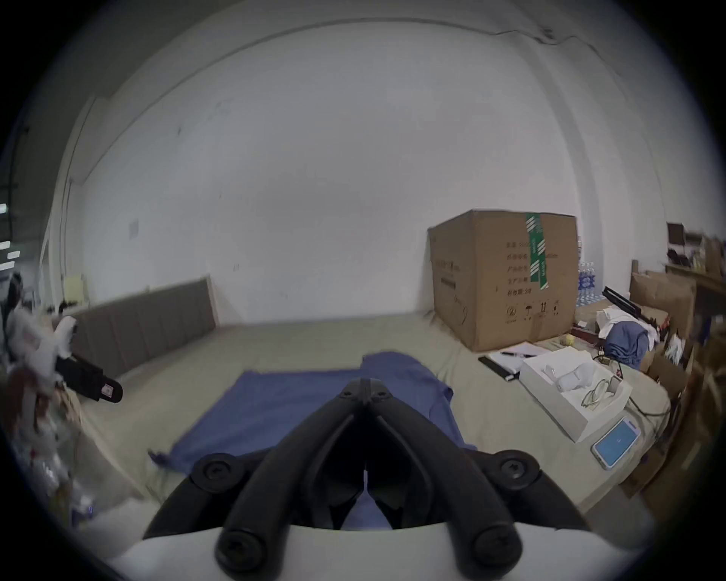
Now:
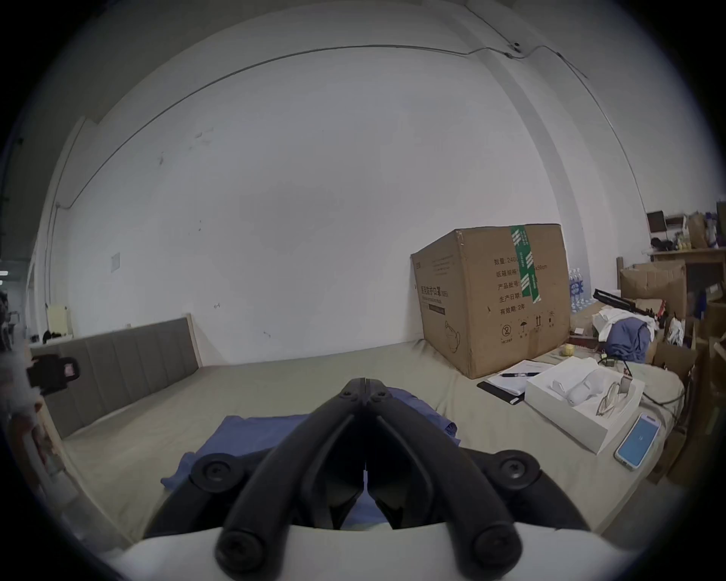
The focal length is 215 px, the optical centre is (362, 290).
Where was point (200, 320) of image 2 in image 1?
[220, 282]
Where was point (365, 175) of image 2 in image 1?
[388, 146]
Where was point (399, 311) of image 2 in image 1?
[413, 281]
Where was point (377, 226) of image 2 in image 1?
[397, 197]
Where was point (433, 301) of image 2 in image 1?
[445, 275]
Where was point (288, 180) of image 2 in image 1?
[310, 148]
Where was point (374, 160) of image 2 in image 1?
[398, 132]
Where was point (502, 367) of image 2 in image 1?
[503, 345]
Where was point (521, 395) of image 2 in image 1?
[516, 374]
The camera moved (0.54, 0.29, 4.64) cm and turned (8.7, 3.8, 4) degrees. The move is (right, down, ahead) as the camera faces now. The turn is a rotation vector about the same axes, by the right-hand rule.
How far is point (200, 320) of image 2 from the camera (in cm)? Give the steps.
In image 1: (220, 282)
Lens distortion: too large to triangulate
Estimated depth ~ 118.7 cm
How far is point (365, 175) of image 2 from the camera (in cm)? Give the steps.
In image 1: (388, 146)
Lens distortion: too large to triangulate
Estimated depth ~ 120.8 cm
